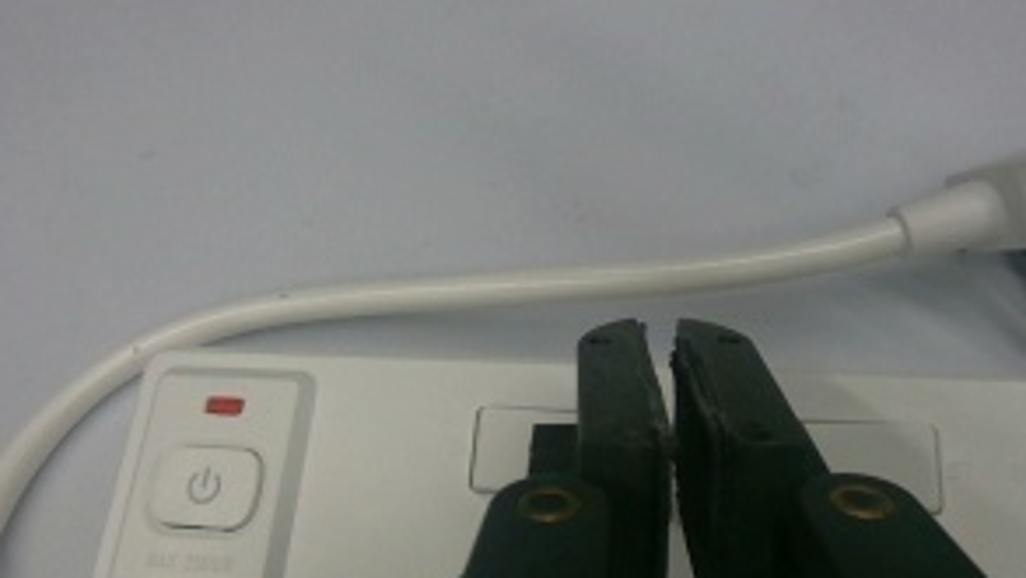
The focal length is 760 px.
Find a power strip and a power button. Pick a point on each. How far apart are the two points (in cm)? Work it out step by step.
Power strip: at (316, 467), depth ≈ 12.6 cm
Power button: at (208, 481), depth ≈ 12.6 cm
Difference in the image plane ≈ 1.8 cm
Depth difference = 12.6 - 12.6 = 0.0 cm
Straight-line distance = √(difference in the image plane² + depth difference²) = √(1.8² + 0.0²) = 1.8 cm
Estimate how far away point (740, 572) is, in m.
0.08
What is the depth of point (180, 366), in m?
0.14
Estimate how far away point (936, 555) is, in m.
0.06
